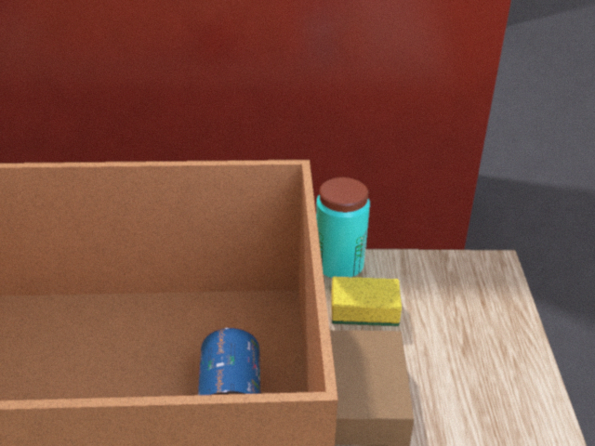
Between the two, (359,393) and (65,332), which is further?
(65,332)

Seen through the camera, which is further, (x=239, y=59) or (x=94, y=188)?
(x=239, y=59)

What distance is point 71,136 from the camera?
57.71 inches

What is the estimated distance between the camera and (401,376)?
96.4 cm

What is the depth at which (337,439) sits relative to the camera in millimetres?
935

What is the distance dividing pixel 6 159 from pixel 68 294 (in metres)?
0.475

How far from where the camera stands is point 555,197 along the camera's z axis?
2489 mm

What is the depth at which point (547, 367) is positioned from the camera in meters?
1.048

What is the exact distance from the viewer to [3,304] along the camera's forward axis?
1.119 meters

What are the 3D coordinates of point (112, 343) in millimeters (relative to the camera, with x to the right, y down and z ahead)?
(-248, 161, 1063)

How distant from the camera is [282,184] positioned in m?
1.042

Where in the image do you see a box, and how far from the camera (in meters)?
(371, 388), 0.948 meters

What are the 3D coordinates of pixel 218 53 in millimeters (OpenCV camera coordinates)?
(-135, -292, 1370)

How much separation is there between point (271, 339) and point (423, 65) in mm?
592

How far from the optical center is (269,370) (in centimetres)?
103.1

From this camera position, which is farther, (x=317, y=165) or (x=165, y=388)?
(x=317, y=165)

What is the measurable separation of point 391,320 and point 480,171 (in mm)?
1603

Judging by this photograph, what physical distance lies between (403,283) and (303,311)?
0.200 m
